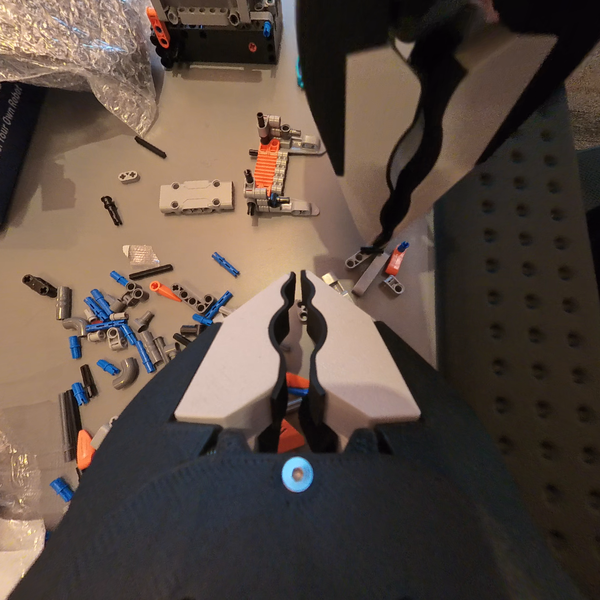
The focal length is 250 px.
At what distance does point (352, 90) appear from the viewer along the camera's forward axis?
0.08 m

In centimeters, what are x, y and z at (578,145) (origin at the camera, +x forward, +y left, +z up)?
(103.2, -114.4, 63.2)

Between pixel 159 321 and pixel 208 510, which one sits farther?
pixel 159 321

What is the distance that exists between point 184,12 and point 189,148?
0.09 metres

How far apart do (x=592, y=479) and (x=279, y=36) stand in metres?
0.39

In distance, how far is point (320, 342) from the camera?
0.315 feet

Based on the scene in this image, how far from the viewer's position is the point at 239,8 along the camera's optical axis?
0.19 m

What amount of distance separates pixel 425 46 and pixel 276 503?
16.1 centimetres

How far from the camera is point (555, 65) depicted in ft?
0.26

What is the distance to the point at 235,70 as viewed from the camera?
0.23 meters

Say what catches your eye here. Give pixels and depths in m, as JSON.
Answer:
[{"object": "black-and-grey build", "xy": [220, 32], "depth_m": 0.211}, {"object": "orange-and-grey assembly", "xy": [269, 172], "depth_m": 0.200}, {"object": "beam", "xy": [357, 259], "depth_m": 0.189}, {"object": "grey motor block", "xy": [196, 197], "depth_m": 0.196}, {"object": "dark perforated panel", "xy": [519, 292], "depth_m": 0.162}]

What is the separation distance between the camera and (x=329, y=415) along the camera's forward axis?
0.07 metres

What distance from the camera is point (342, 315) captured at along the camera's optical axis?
9.8cm

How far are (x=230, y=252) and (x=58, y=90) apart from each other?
0.23 metres

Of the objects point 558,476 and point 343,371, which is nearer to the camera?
point 343,371

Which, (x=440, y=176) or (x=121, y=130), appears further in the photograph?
(x=121, y=130)

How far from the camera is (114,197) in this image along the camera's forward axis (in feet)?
0.67

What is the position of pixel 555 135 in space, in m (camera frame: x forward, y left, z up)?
(0.187, -0.190, 0.122)
